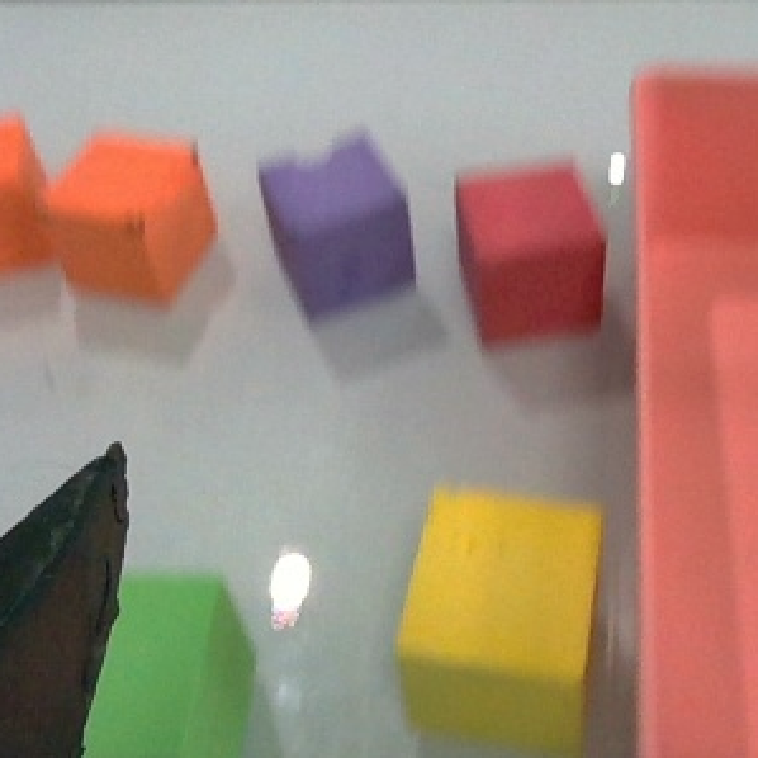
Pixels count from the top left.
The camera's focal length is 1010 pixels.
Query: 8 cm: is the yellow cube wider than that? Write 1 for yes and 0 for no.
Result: 0
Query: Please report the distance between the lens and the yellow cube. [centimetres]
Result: Around 33.2 cm.
